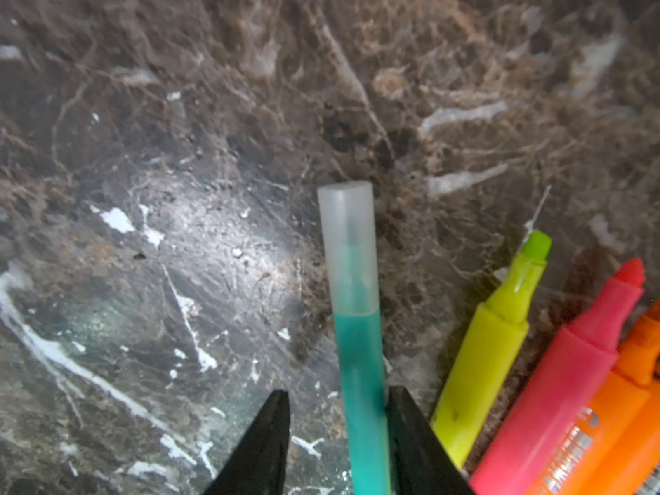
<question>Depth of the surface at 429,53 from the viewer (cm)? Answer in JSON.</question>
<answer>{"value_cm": 7.3}</answer>
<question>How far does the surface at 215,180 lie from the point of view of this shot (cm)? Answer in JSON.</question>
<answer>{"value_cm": 8.9}</answer>
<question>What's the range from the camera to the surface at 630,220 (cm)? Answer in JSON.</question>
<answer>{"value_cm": 8.2}</answer>
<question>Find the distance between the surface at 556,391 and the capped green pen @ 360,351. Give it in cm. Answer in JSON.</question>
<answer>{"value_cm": 6.6}</answer>
